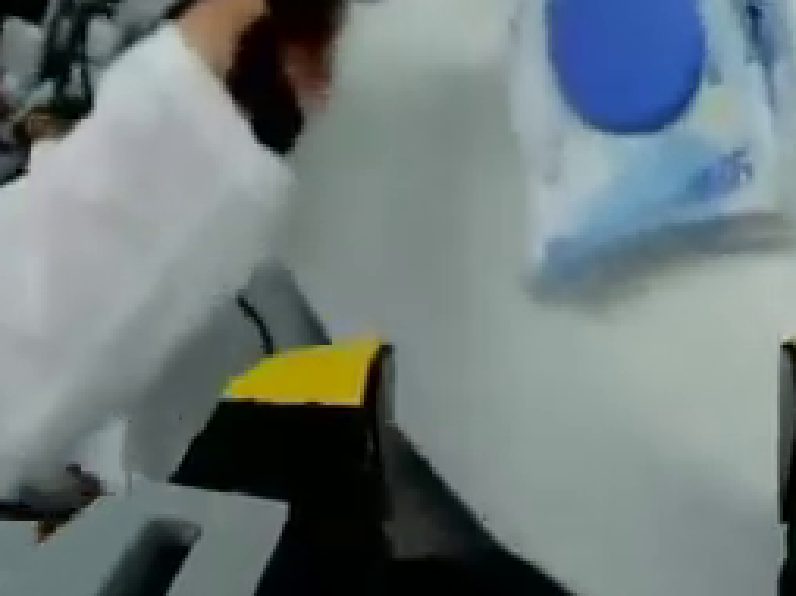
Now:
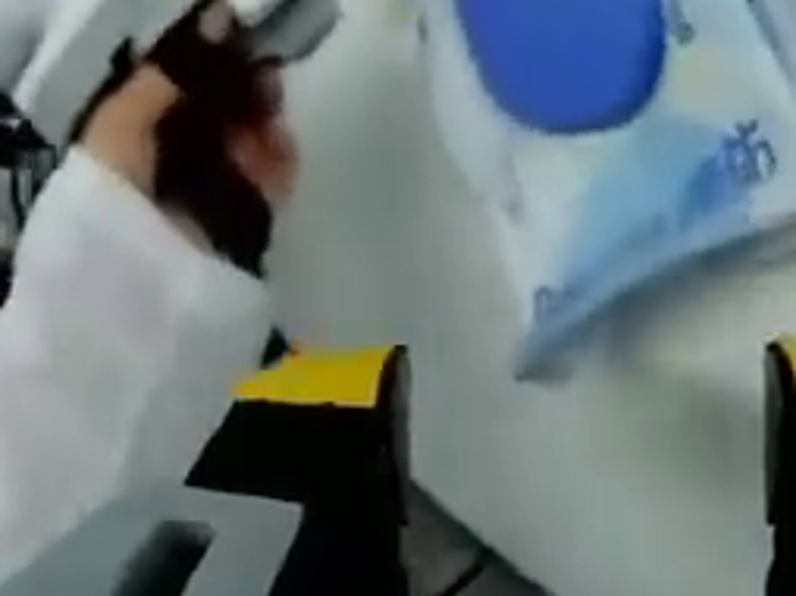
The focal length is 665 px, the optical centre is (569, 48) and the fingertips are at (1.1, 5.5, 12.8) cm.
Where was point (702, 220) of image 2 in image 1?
[691, 206]
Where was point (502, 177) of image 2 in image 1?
[549, 152]
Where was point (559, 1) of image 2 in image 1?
[631, 34]
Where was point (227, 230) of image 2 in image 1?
[269, 127]
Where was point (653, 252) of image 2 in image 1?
[645, 220]
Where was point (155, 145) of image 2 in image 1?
[237, 47]
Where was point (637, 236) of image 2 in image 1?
[640, 211]
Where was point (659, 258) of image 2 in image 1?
[647, 224]
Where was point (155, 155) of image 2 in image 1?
[235, 54]
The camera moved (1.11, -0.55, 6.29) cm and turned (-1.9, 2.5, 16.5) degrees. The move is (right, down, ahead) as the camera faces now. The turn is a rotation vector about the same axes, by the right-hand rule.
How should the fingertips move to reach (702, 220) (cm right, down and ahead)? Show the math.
Same point in image 1: (691, 206)
Lens distortion: small
Corrected for the turn = (691, 206) rotated by (1.9, -2.5, -16.5) degrees = (697, 146)
Parallax in y = 146 - 220 = -74 px
Pixels from centre = 146 - 48 = 98 px
Depth = (focal length · move down - pixels from centre · move ahead) / parallax = (665 · (-0.55) - 98 · 6.29) / (-74) = (-365.75 - 616.42) / (-74) = -982.17 / (-74) = 13.3 cm
Right of the camera ≈ 2.8 cm
Down from the camera ≈ 3.6 cm
Offset = (right, down, depth) - fingertips = (2.8, 3.6, 13.3) - (1.1, 5.5, 12.8) = (1.7, -1.9, 0.5) cm
Between the fingers? no
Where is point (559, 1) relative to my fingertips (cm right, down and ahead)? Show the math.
Same point in image 1: (631, 34)
Lens distortion: small
Corrected for the turn = (631, 34) rotated by (1.9, -2.5, -16.5) degrees = (593, -1)
Parallax in x = 593 - 559 = 34 px
Pixels from centre = 593 - 569 = 24 px
Depth = (focal length · move right - pixels from centre · move ahead) / parallax = (665 · 1.11 - 24 · 6.29) / 34 = (738.15 - 150.96) / 34 = 587.19 / 34 = 17.3 cm
Right of the camera = (x - centre x) · depth / focal length = (559 - 569) · 17.3 / 665 = -0.3 cm
Down from the camera = (y - centre y) · depth / focal length = (1 - 48) · 17.3 / 665 = -1.2 cm
Offset = (right, down, depth) - fingertips = (-0.3, -1.2, 17.3) - (1.1, 5.5, 12.8) = (-1.4, -6.7, 4.5) cm
Between the fingers? no
